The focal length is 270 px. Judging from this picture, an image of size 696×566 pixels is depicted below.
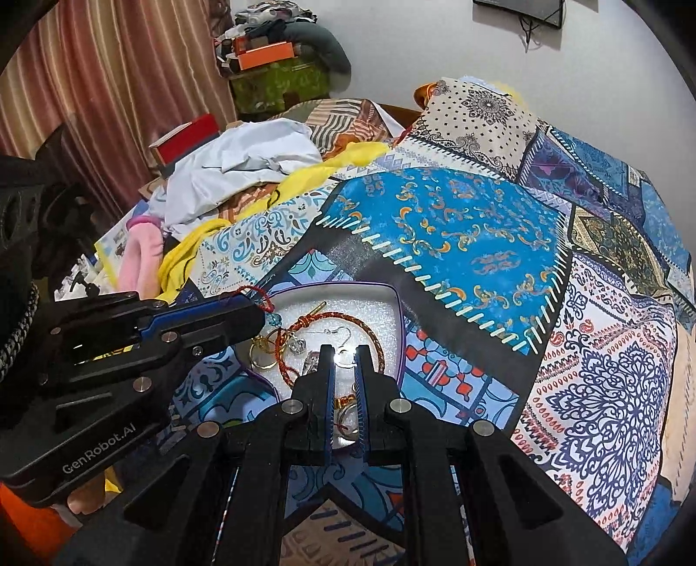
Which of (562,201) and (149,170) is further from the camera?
(149,170)

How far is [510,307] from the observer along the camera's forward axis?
17.6cm

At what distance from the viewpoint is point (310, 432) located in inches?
2.81

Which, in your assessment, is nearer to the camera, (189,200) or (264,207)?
(264,207)

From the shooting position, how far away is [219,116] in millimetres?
1303

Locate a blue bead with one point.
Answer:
(273,319)

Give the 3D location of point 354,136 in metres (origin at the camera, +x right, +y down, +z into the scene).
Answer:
(0.049, -0.483, 0.764)

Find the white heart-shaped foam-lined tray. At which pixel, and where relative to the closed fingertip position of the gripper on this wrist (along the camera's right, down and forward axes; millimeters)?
(348,293), offset (5, -33, 38)

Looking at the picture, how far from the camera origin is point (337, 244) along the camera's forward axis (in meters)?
0.209

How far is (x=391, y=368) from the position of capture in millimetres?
138

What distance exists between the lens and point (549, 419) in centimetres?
11.4

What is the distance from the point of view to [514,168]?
366 mm

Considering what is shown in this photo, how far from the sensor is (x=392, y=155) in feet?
1.427

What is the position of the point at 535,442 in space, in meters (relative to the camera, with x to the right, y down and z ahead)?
(0.112, 0.088, 0.104)

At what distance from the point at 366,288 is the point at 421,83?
1465mm

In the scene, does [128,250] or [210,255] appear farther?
[128,250]

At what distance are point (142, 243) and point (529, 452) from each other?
0.665m

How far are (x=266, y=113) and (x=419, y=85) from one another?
86.4 cm

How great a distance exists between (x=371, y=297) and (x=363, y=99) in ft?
2.949
